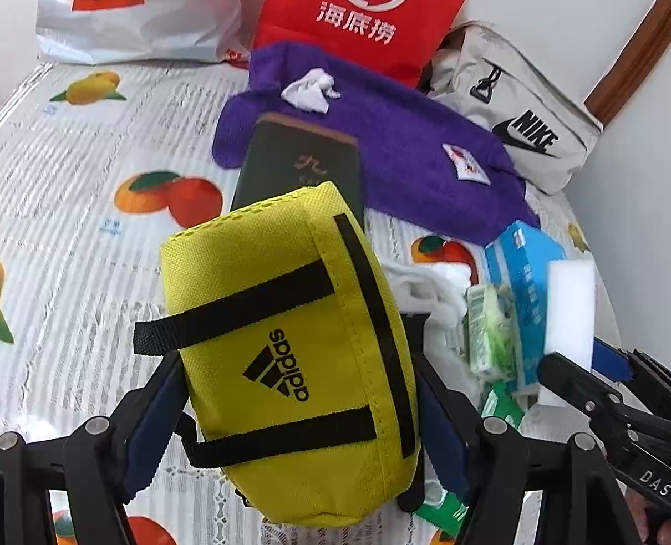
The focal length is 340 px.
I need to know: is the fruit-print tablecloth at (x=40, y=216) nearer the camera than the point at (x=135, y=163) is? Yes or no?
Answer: Yes
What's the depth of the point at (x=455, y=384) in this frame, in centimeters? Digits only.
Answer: 23.6
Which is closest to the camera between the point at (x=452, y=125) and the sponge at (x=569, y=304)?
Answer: sponge at (x=569, y=304)
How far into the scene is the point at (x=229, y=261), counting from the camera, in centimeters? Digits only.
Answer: 9.5
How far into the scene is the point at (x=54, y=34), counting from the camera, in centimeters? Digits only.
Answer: 20.8
